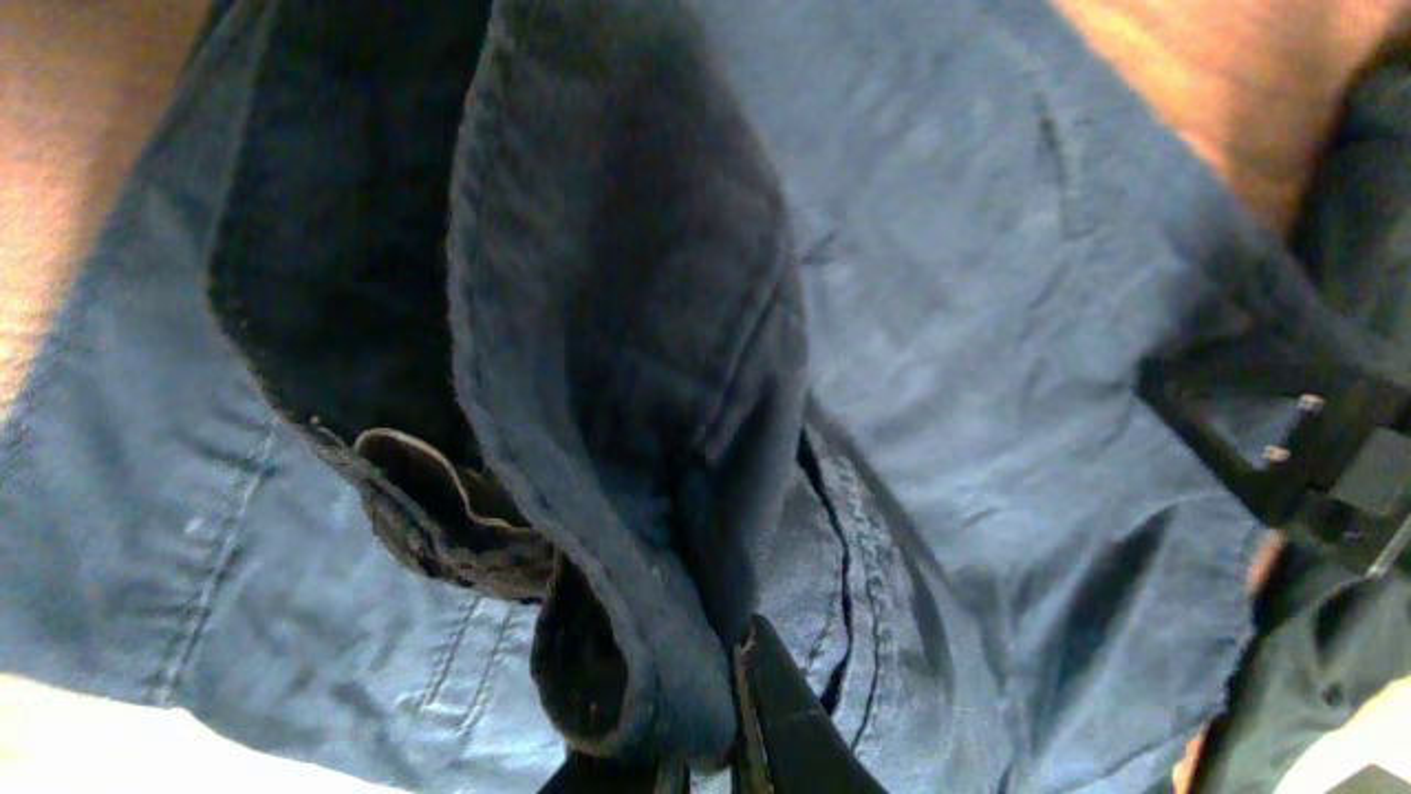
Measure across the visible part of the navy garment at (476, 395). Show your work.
Actual size ~ 33.7 cm
Edge pixels: (23, 395), (1134, 395)
Size in the image = 1134 - 23 = 1111 px
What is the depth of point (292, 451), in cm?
15.2
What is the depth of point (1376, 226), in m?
0.361
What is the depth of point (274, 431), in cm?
14.9
